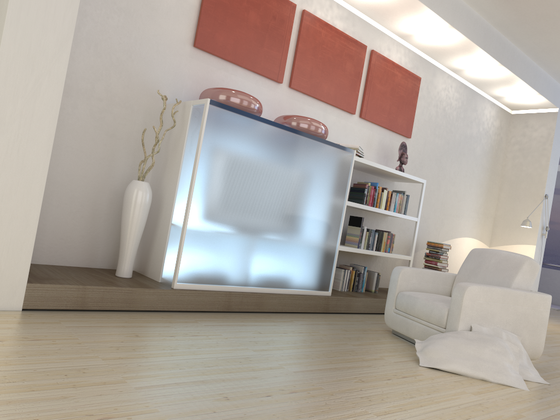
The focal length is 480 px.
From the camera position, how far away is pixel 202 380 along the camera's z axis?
2.20 m

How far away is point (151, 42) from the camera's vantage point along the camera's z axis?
390 cm

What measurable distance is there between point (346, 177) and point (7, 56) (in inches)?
114

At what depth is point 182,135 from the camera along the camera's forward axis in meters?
3.70

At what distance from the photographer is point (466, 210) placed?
24.2 feet

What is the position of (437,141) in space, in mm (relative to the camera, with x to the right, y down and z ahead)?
(2174, -938, 6683)

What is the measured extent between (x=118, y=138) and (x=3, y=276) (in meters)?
1.45

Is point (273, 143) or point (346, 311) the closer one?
point (273, 143)

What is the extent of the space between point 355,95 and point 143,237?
2895mm

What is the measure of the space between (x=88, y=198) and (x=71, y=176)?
20 centimetres

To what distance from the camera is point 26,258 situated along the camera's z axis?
280 centimetres

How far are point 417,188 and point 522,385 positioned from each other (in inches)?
145

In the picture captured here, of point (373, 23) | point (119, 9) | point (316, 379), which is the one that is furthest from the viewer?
point (373, 23)

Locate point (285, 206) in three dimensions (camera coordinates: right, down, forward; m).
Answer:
(0.05, -0.03, 4.09)

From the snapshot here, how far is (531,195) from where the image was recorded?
7.58 metres

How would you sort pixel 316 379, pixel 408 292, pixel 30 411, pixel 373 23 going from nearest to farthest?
pixel 30 411 < pixel 316 379 < pixel 408 292 < pixel 373 23

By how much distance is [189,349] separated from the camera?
8.67 ft

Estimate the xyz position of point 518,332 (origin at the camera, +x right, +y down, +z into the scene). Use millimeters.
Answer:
(1765, 906, 3594)

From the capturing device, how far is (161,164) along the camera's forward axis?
3903mm

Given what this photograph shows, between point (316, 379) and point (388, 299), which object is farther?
point (388, 299)

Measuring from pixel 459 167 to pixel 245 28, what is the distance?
4113 millimetres

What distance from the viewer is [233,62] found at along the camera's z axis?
4.37m

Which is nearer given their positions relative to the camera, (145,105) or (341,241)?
(145,105)
